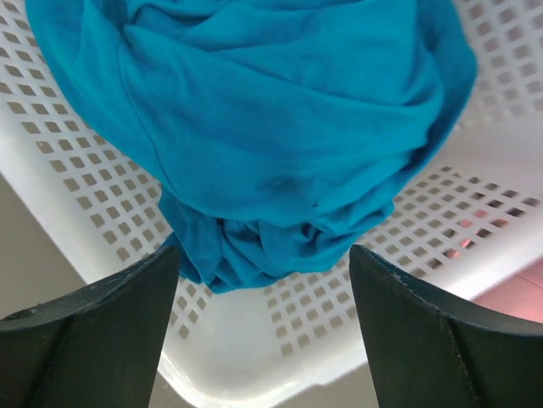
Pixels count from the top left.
Operator: Range to the point at (114, 123)? In cm, please. No need to be exact.
Robot: 16
Operator: How far does the camera sit from the point at (182, 118)? In cm, please. No need to be exact.
Robot: 14
Operator: What's nearer the camera in this picture, the point at (271, 314) or the point at (454, 248)?
Robot: point at (454, 248)
Operator: Please determine how far apart the point at (482, 144) and the point at (182, 118) are. In cm, please. No need to be exact.
Robot: 20
Operator: Find which of the point at (13, 48) and the point at (482, 144) lies farther from the camera.
Robot: point at (482, 144)
Operator: the depth at the point at (474, 332)? In cm, please. No need to be exact.
Robot: 6
